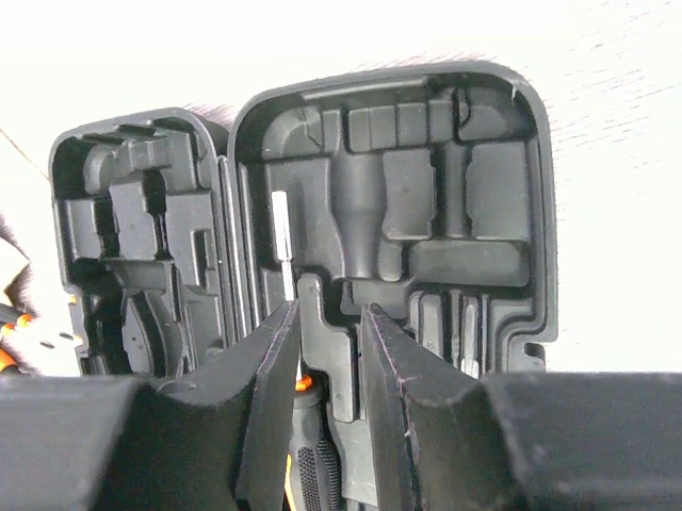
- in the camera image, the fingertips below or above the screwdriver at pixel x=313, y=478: above
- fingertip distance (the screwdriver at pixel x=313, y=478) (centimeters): 12.6
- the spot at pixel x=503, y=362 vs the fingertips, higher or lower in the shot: lower
